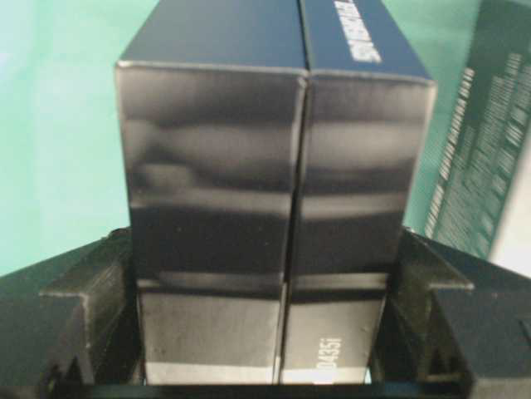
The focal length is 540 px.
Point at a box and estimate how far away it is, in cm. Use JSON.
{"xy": [211, 82], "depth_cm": 8.6}
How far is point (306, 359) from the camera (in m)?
0.13
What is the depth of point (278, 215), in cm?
10.1
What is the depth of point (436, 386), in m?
0.07
